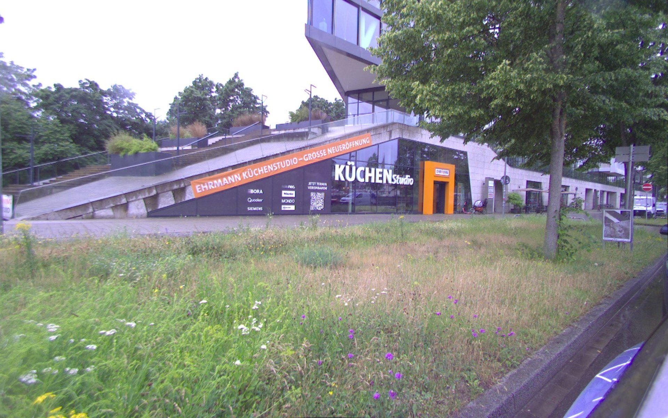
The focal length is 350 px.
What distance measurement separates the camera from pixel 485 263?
6.64 meters

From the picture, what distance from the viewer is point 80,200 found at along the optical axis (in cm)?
1399

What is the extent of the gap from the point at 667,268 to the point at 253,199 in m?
16.1

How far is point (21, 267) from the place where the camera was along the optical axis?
16.0ft

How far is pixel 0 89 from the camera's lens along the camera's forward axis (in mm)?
6580

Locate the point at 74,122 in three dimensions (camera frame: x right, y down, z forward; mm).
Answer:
(-29434, -9165, 39882)

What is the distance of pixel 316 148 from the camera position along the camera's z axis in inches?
799

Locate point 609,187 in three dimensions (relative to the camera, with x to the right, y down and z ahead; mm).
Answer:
(56569, -3367, 69856)

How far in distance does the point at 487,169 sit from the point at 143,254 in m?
33.9

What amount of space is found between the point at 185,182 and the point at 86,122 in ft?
86.0

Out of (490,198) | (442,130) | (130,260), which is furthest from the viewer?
(490,198)

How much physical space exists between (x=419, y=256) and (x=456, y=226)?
6360mm

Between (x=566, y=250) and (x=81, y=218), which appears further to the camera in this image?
(x=81, y=218)

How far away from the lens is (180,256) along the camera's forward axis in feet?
16.4

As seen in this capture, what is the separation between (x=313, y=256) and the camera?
6244mm

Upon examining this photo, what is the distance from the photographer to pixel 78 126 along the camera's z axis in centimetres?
3586

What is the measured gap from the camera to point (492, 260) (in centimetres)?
707

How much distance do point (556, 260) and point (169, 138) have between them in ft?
84.6

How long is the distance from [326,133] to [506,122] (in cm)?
1385

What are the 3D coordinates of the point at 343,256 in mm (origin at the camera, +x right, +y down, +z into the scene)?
(271, 951, 6575)

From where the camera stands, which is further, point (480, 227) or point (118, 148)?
point (118, 148)

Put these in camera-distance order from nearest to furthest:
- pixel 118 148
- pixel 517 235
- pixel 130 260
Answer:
pixel 130 260, pixel 517 235, pixel 118 148

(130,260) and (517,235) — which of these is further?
(517,235)
